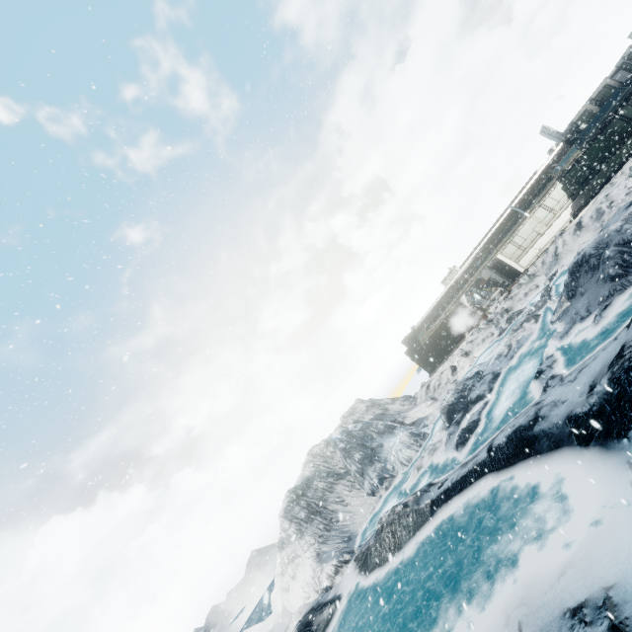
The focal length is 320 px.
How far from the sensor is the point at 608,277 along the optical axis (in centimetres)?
1312

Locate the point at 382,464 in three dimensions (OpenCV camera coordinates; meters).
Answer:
(5.11, 11.38, 24.20)

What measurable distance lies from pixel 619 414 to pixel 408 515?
32.7 ft

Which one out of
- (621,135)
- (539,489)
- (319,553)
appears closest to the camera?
(539,489)

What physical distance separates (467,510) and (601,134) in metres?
29.4

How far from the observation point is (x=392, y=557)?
44.9ft

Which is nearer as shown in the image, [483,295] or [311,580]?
[311,580]

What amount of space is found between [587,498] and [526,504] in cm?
216

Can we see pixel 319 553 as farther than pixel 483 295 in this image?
No

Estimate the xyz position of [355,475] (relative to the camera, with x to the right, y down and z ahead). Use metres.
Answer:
(3.18, 13.00, 25.77)

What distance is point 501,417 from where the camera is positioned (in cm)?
1496

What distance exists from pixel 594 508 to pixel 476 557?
414 cm

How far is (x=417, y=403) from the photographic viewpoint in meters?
32.2

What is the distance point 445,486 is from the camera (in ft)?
44.8

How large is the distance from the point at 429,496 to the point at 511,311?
18071 mm

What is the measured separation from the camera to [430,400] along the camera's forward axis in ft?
93.1

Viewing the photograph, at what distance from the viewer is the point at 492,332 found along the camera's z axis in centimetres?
2664

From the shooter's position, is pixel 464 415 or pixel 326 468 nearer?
pixel 464 415

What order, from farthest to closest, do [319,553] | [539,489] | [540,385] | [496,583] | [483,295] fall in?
1. [483,295]
2. [319,553]
3. [540,385]
4. [539,489]
5. [496,583]

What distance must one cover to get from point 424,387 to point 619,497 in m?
26.9

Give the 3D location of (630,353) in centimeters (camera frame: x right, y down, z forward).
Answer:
(808, 95, 812)

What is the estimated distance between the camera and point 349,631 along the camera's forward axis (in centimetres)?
1306

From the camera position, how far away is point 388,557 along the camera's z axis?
45.6 ft
